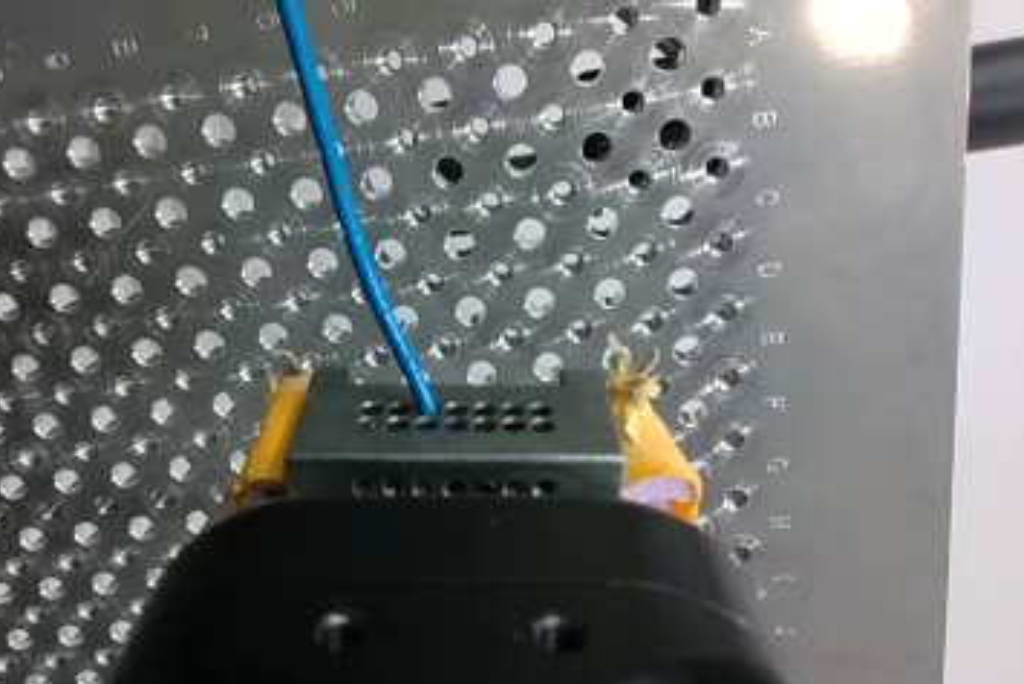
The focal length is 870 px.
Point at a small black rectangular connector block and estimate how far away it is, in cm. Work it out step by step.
Location: (517, 440)
Edge pixels: (298, 432), (616, 435)
Span in pixels = sqrt((616 - 298)**2 + (435 - 432)**2) = 318 px
Physical span ~ 4.0 cm
Depth = focal length * physical span / span in pixels = 870 * 4.0 / 318 = 10.9 cm
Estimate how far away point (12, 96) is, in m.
0.24
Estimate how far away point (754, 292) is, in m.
0.26
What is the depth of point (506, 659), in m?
0.07
